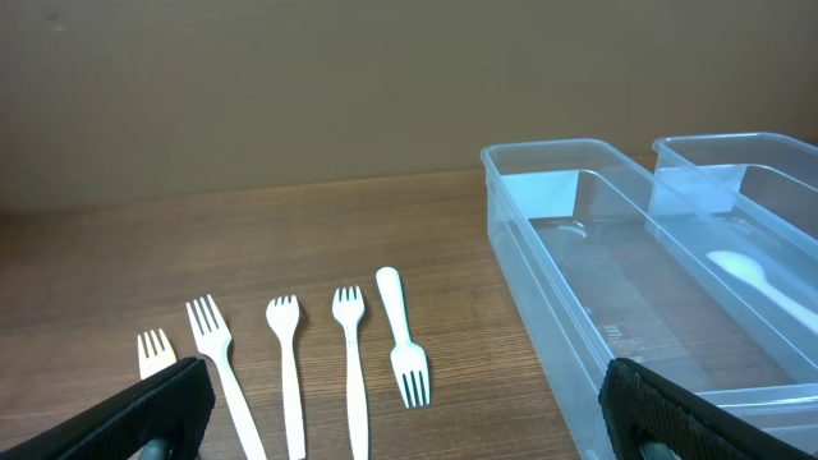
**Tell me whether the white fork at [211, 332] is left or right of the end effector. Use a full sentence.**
To reach the white fork at [211, 332], the hand has to go left.

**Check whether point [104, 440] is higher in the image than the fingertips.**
No.

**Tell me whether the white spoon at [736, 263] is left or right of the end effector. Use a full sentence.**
To reach the white spoon at [736, 263], the hand has to go right.

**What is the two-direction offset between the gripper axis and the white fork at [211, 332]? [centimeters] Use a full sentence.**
To line the gripper up with the white fork at [211, 332] in its own frame, it should move 17.1 cm to the left and 16.3 cm down.

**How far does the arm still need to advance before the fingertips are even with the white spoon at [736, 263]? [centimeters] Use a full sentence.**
For the fingertips to be even with the white spoon at [736, 263], the arm must advance 21.3 cm.

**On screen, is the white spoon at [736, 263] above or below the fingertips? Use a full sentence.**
In the picture, the white spoon at [736, 263] is above the fingertips.

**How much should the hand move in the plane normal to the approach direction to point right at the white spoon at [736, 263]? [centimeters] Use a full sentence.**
In the gripper frame, pointing the fingers straight at the white spoon at [736, 263] calls for a shift of 26.2 cm to the right and 9.5 cm down.

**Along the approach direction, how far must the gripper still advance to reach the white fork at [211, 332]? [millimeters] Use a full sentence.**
Along where the gripper points, the separation between its tips and the white fork at [211, 332] is 211 mm.

